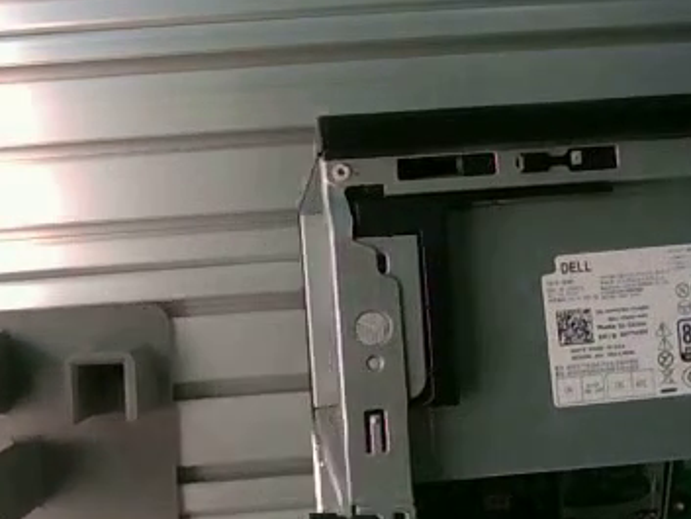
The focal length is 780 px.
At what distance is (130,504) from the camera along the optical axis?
35.9 centimetres

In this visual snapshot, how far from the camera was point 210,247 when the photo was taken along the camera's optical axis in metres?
0.372

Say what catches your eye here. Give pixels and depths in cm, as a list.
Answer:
- grey fixture (112,484): 35.8 cm

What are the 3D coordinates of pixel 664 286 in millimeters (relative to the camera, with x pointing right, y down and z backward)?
(90, 8, -225)

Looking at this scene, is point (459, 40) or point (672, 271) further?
point (459, 40)

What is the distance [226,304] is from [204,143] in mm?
79

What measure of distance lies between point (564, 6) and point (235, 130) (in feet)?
0.574

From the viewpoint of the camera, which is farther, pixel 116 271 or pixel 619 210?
pixel 116 271

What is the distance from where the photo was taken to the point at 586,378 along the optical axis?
22.2 centimetres

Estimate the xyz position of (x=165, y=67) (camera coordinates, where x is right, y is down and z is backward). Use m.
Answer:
(-0.088, -0.094, -0.373)

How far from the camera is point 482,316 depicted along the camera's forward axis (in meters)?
0.220

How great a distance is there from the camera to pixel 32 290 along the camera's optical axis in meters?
0.364

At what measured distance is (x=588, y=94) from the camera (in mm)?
391

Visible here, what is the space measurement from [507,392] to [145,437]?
204 millimetres

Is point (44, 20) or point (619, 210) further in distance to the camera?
point (44, 20)

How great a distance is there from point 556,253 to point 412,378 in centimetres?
5.6

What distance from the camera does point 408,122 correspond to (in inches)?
8.26

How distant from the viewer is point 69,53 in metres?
0.369
